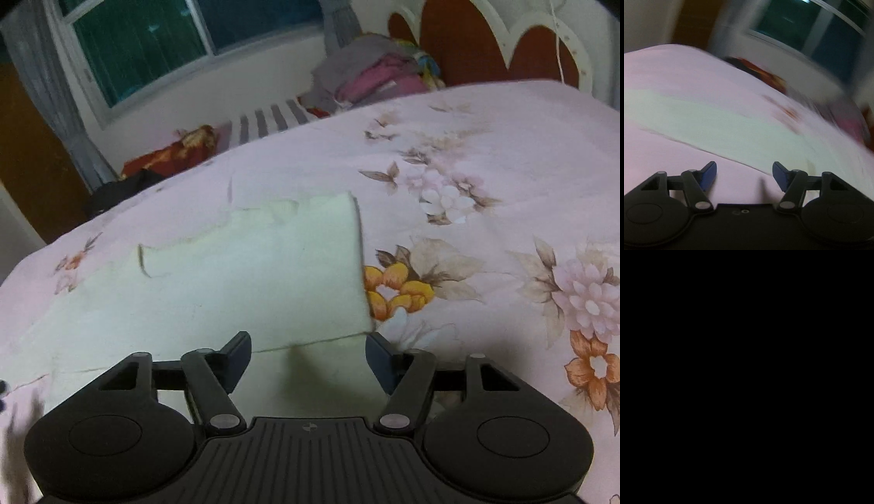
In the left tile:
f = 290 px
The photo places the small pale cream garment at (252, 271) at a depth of 26.6cm.
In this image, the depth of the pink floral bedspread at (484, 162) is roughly 28.9cm.
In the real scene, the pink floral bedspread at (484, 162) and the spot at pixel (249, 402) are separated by 35.4cm, point to point.
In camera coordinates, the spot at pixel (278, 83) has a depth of 157.2cm.
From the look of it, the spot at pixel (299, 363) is 19.5cm from the camera.
